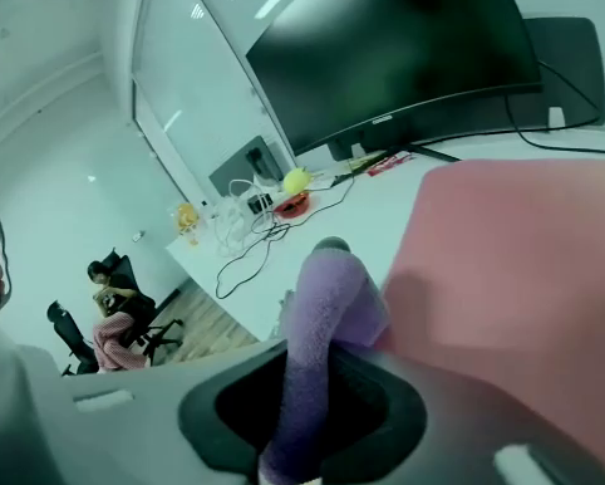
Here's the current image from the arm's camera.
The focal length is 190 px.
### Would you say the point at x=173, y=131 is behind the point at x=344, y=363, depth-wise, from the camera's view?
yes

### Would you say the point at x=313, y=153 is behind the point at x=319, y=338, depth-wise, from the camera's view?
yes

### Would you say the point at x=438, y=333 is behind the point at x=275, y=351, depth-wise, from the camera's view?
yes

